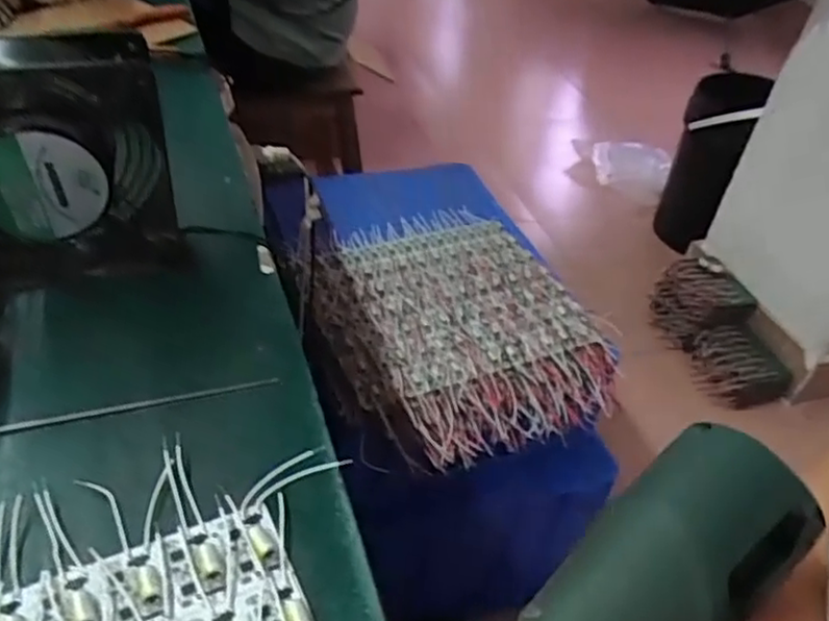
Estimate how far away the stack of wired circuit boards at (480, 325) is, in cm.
84.6
